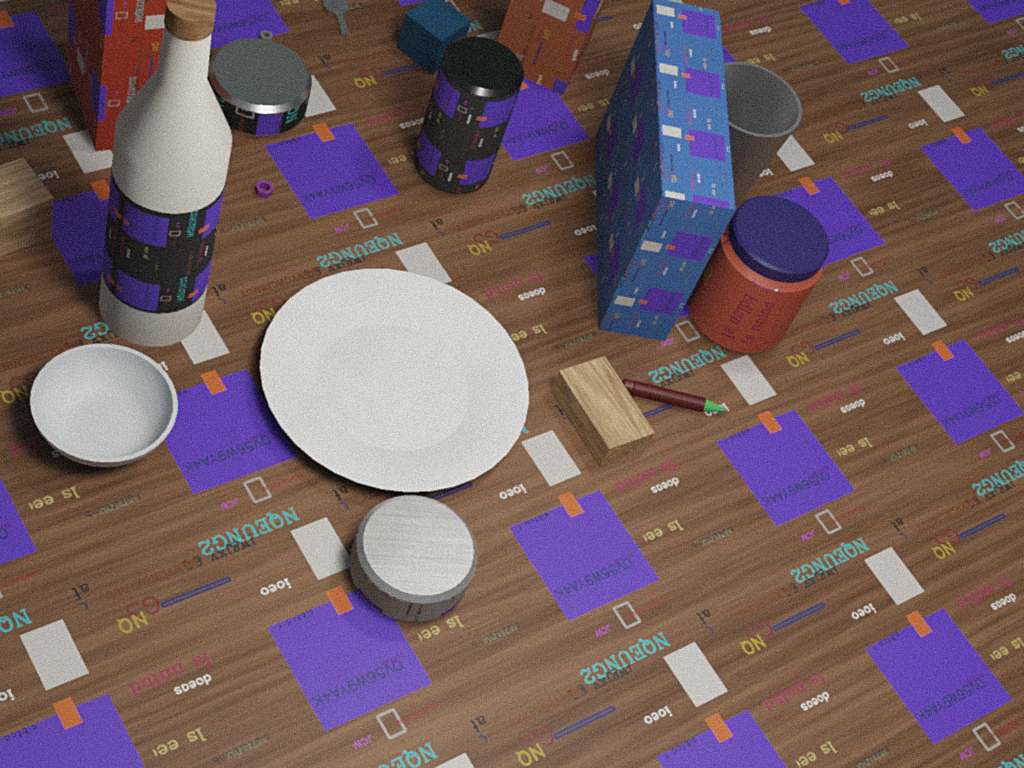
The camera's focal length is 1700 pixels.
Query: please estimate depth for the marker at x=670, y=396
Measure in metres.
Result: Approximately 1.33 m.
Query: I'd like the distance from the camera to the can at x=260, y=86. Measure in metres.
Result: Its depth is about 1.38 m.
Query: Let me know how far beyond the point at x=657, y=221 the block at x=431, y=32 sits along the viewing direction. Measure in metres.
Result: Approximately 0.20 m.
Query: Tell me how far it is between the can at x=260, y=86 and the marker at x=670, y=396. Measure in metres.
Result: Roughly 0.42 m.
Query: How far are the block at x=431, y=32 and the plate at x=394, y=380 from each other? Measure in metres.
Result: My estimate is 0.35 m.
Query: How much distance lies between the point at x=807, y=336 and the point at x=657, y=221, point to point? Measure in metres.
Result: 0.23 m or so.
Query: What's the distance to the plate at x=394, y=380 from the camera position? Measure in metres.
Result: I'd say 1.28 m.
